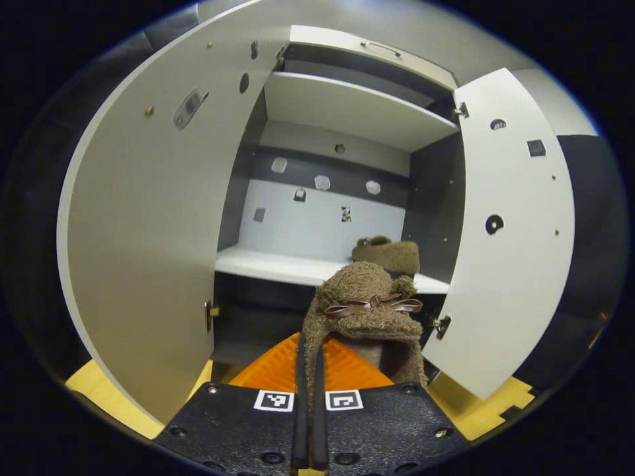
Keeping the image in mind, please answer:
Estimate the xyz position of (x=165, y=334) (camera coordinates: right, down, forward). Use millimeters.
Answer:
(-143, 103, 141)

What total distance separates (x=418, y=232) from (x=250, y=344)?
0.509 m

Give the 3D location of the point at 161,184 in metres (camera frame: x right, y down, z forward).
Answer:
(-0.115, -0.046, 0.121)

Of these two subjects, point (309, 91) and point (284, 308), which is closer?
point (309, 91)

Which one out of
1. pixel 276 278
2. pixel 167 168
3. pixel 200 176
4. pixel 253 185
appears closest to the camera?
pixel 167 168

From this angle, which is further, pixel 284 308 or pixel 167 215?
pixel 284 308

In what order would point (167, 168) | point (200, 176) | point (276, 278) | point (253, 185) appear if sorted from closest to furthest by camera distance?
point (167, 168)
point (200, 176)
point (276, 278)
point (253, 185)

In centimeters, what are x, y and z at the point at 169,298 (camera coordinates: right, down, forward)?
(-13.8, 6.4, 15.4)

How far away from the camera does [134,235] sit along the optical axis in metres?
0.099

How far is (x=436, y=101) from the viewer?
41.2 centimetres

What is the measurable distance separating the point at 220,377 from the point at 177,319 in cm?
26.2

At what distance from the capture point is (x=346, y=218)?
1.929ft

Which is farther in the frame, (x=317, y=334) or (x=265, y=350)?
(x=265, y=350)

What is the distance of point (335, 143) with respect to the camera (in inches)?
21.80

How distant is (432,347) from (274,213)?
1.766ft

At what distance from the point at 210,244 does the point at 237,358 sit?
229 mm

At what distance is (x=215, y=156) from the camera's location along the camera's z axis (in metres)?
0.212

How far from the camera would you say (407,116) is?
39.2cm

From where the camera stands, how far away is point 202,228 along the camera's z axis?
22.2 cm

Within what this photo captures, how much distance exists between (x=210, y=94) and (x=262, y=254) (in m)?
0.385

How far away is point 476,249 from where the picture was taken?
307 mm

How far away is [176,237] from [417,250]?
353 millimetres

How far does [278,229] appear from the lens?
1.856 feet
